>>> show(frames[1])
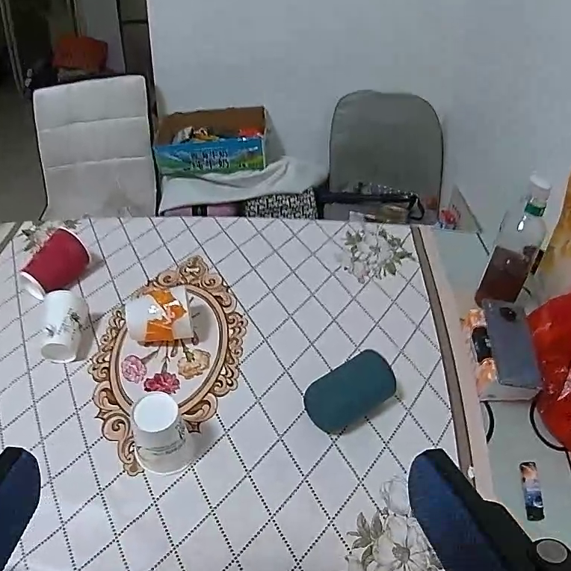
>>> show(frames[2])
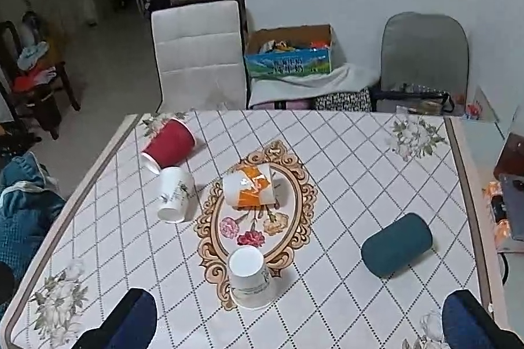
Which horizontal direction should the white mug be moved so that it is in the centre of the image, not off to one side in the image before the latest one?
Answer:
right
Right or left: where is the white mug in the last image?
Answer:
left
